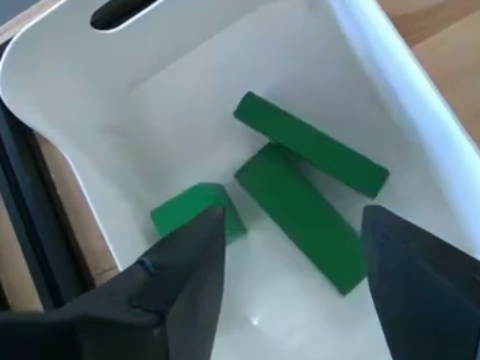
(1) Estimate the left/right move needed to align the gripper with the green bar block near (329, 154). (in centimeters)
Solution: Right: 2.1cm
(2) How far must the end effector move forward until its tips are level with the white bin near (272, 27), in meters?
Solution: 0.148m
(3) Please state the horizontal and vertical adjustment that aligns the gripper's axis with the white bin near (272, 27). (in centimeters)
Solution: Left: 0.4cm; up: 3.7cm
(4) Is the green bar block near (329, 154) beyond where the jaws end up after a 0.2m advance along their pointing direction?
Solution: No
